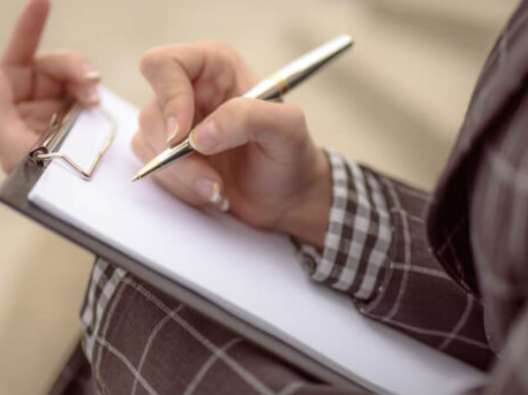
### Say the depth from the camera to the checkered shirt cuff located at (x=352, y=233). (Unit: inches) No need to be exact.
The depth is 18 in.

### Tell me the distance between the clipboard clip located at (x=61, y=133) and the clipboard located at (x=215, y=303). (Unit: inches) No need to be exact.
Around 5 in, point to point.

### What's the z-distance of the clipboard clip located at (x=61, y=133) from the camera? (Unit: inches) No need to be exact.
Around 17 in.

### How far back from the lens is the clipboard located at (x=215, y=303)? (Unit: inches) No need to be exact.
Close to 15 in.

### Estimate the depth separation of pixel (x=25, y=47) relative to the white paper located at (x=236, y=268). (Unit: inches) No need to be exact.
Roughly 6 in.

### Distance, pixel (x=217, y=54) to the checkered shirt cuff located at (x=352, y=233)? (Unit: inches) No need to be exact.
Roughly 6 in.

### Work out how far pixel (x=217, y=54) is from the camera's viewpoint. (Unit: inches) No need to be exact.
Looks like 20 in.

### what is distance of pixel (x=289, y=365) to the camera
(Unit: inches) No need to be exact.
Somewhere near 15 in.

